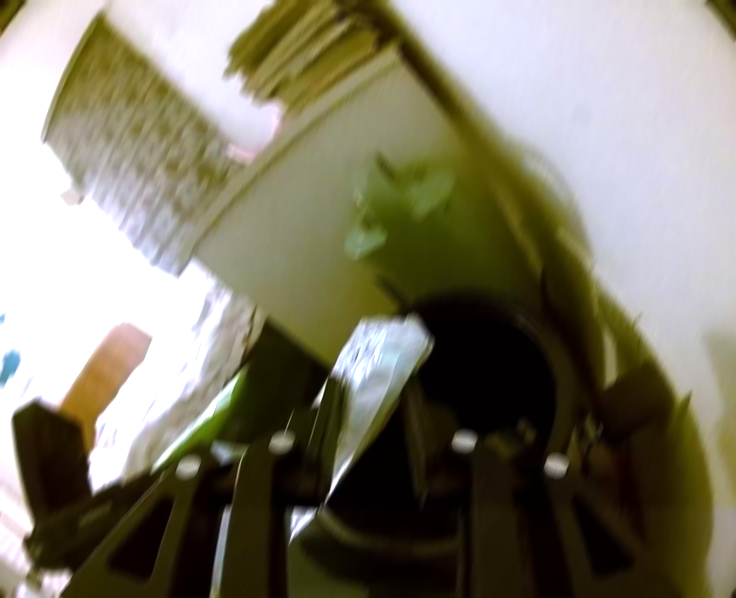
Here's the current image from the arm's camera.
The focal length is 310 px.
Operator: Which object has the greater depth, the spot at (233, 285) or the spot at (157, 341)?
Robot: spot at (157, 341)
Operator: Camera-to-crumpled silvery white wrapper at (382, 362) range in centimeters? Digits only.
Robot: 11.1
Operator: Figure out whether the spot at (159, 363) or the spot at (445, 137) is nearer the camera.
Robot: spot at (445, 137)
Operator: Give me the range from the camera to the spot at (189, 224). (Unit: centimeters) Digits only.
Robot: 179.3
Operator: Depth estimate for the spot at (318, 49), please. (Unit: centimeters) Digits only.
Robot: 35.3
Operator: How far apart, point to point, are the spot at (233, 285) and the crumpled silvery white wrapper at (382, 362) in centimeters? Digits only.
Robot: 60.6
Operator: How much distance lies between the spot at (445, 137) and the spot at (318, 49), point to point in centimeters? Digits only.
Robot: 25.5
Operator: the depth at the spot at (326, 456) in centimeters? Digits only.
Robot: 7.7
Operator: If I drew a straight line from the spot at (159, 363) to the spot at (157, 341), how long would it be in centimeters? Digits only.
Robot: 60.6
